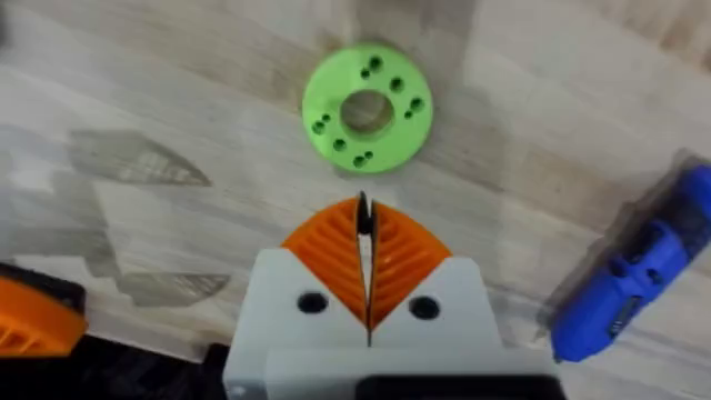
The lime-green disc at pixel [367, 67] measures 8.8 cm across.
